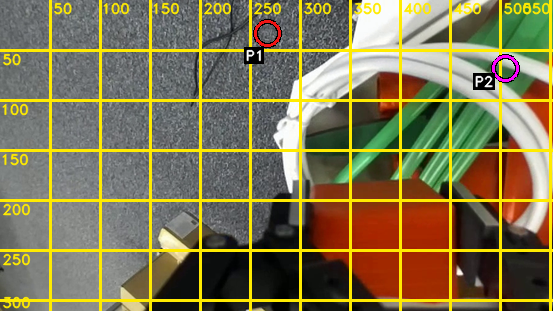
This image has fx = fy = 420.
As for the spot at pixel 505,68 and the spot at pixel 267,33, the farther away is the spot at pixel 267,33.
